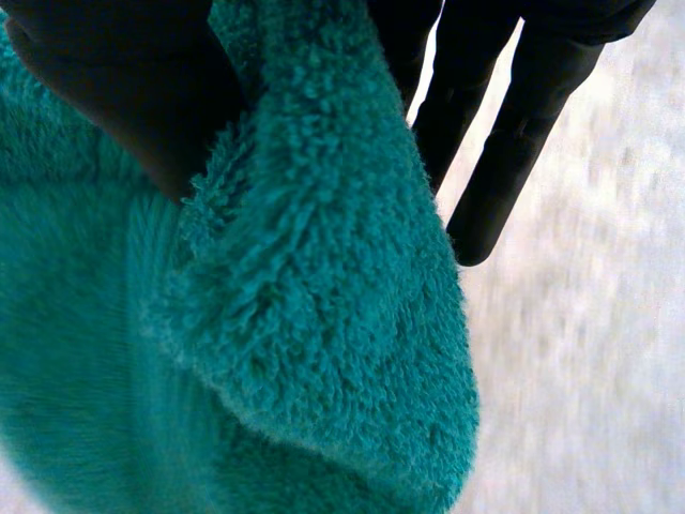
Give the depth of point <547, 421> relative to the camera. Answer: 45.0 cm
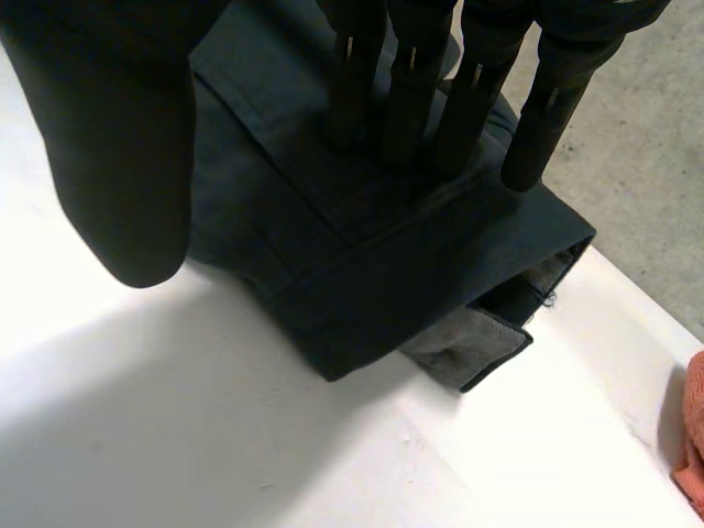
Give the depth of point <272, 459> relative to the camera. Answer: 13.8 cm
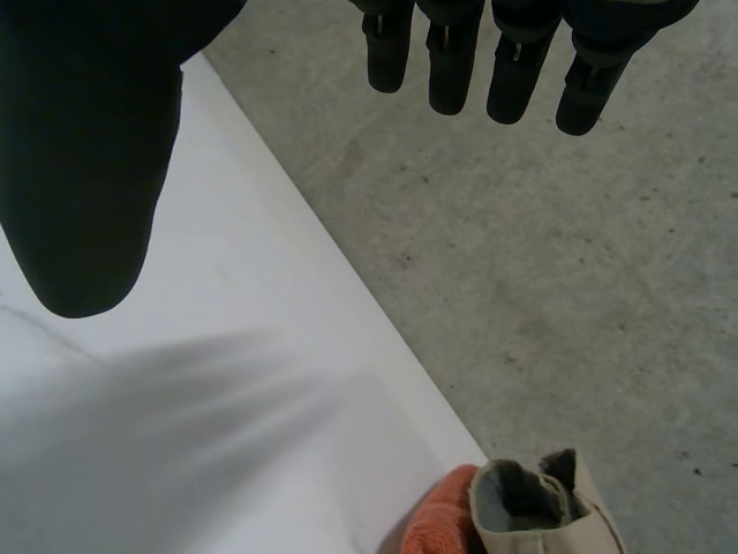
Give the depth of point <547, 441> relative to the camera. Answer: 60.7 cm
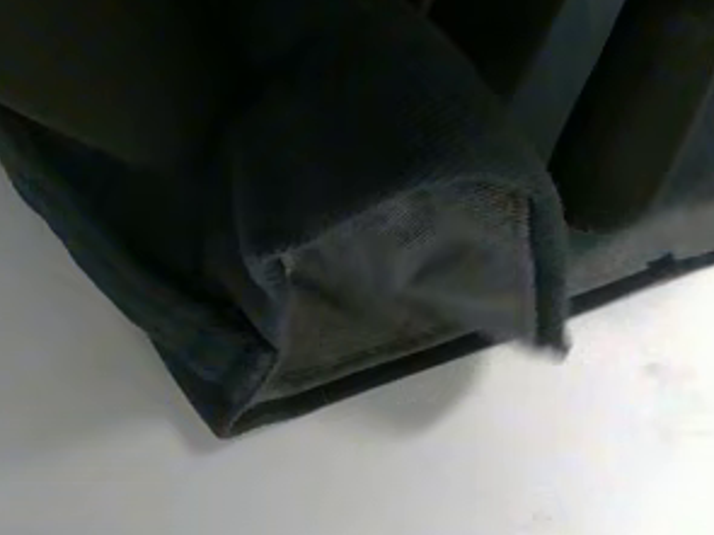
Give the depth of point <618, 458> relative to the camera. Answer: 19.3 cm
